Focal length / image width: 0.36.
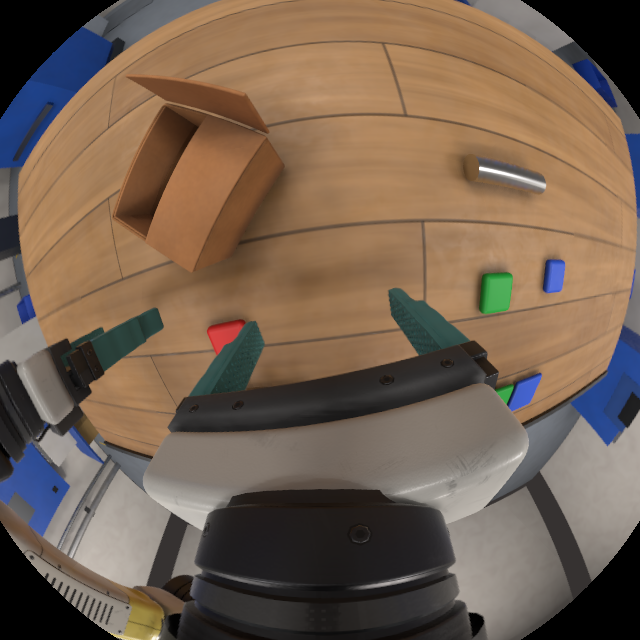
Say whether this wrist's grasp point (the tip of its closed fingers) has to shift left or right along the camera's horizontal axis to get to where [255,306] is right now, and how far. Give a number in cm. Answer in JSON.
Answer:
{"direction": "left", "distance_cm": 8.5}

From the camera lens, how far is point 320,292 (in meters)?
0.275

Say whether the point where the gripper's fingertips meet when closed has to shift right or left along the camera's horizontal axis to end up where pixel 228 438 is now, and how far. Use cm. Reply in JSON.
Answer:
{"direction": "left", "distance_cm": 3.0}

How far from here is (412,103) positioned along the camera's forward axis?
0.174 m

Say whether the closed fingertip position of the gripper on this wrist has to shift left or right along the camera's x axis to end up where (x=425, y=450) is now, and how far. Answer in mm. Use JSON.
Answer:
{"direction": "right", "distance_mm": 20}

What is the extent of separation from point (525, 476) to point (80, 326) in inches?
251.88

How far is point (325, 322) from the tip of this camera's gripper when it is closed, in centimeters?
10.4

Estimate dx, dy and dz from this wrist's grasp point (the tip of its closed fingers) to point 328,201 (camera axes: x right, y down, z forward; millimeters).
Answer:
(7, -132, 46)

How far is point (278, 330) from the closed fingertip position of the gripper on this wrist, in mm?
125

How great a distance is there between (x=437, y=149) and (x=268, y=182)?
0.209m

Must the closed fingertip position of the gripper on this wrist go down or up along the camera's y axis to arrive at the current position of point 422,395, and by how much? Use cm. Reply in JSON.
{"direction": "down", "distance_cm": 2.2}

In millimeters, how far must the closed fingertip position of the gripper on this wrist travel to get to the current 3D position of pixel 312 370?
153

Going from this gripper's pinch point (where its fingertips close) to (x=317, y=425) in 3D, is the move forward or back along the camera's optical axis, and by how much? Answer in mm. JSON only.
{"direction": "back", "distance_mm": 129}

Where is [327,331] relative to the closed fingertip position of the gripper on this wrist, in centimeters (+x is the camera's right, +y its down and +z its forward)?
(0.7, 1.6, 10.9)

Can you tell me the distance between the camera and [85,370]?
95mm

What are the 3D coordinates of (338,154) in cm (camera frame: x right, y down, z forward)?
(2.1, -18.7, 20.9)

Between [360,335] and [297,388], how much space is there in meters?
0.231

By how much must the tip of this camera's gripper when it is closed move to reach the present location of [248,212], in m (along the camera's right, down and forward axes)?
(-0.078, -0.111, 0.026)

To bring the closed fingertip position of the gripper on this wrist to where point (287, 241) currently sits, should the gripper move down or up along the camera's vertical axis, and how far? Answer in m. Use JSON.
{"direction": "up", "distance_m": 0.089}

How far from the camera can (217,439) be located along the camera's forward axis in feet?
0.186
